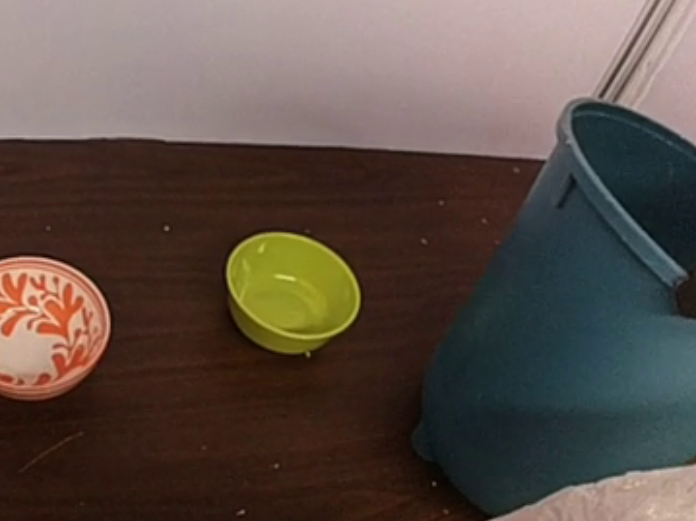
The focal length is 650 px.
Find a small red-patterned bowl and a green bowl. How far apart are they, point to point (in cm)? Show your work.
Small red-patterned bowl: at (28, 318), depth ≈ 46.9 cm
Green bowl: at (295, 295), depth ≈ 57.7 cm
Difference across the image ≈ 20.5 cm
Depth difference = 57.7 - 46.9 = 10.8 cm
Straight-line distance = √(difference across the image² + depth difference²) = √(20.5² + 10.8²) = 23.2 cm
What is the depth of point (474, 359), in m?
0.414
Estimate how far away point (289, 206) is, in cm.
68.6
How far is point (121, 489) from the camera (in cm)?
41.4
